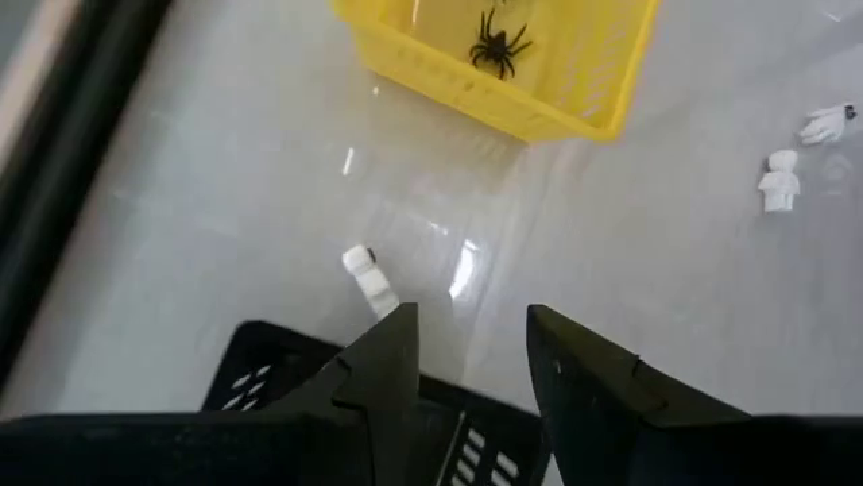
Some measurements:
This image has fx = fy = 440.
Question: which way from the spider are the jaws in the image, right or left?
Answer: left

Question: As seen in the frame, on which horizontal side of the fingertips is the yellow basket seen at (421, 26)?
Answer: left

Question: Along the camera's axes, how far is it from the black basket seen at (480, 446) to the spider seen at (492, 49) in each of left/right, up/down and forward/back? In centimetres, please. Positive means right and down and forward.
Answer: +0.9, -17.5, +3.0

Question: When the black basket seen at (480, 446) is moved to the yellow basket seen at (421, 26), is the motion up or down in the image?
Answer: up

